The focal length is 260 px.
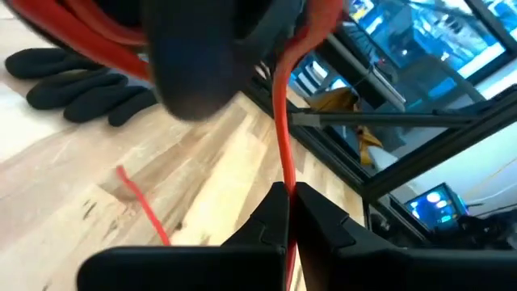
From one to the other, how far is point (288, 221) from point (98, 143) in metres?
0.23

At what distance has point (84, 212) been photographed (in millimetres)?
200

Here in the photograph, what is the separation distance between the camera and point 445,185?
2445 mm

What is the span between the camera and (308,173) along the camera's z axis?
449mm

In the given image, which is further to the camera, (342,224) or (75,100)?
(75,100)

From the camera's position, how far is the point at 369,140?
100.0 cm

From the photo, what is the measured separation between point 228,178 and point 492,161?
9.671 feet

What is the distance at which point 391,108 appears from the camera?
782 mm

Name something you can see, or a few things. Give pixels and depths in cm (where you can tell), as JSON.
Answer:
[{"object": "spool", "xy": [194, 66]}, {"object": "thin red wire", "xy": [282, 121]}, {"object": "black glove", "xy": [81, 81], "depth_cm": 24.4}]

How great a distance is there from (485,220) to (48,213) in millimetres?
696

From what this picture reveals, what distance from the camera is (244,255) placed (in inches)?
1.36

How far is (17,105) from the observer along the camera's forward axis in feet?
0.70

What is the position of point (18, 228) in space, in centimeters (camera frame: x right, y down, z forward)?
(-15.9, 5.2, 17.0)

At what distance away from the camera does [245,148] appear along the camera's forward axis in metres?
0.38

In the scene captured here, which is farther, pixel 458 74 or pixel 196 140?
pixel 458 74

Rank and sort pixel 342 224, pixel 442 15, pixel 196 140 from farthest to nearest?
pixel 442 15
pixel 196 140
pixel 342 224

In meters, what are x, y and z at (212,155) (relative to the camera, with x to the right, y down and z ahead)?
(-0.060, 0.009, 0.326)

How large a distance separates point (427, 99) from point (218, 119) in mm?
1050
